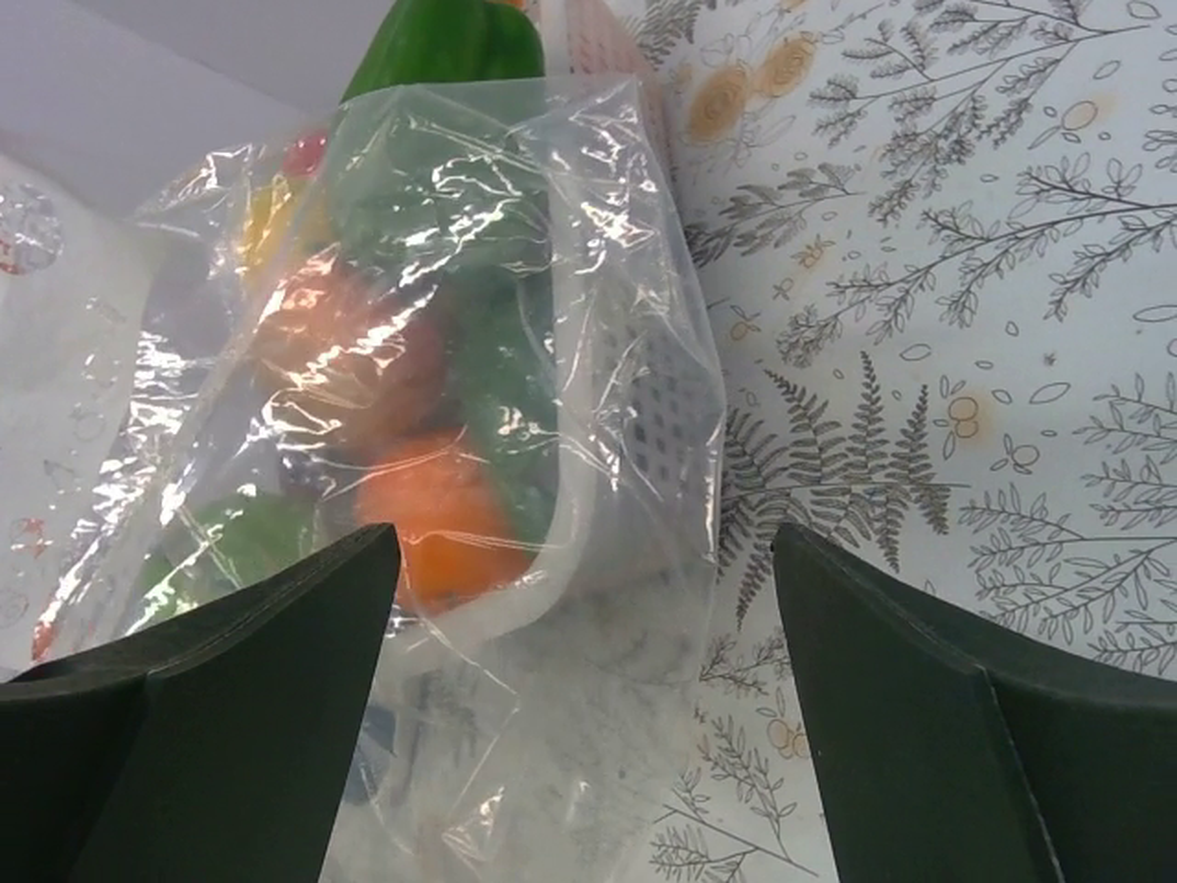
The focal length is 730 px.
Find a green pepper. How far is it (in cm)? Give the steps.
Location: (431, 41)
Edges: (368, 51), (536, 30)
Size in the image = √((536 - 368)² + (51 - 30)²) = 169 px
Real size ≈ 5.6 cm
Distance from the camera = focal length · real size / size in the image = 730 · 5.6 / 169 = 24.2 cm
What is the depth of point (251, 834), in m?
0.088
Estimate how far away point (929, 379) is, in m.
0.235
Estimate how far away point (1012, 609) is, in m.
0.200
